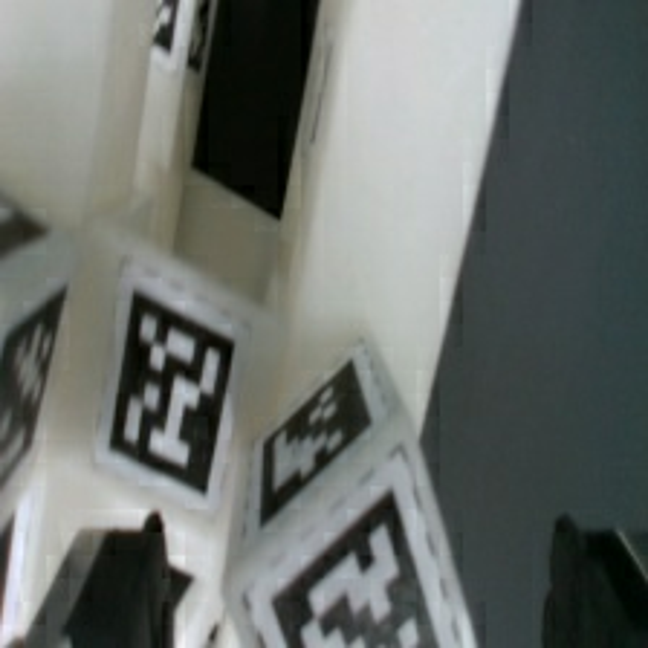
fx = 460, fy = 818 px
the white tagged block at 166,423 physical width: 2.3 cm
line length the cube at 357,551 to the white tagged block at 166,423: 4.4 cm
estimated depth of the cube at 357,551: 6.4 cm
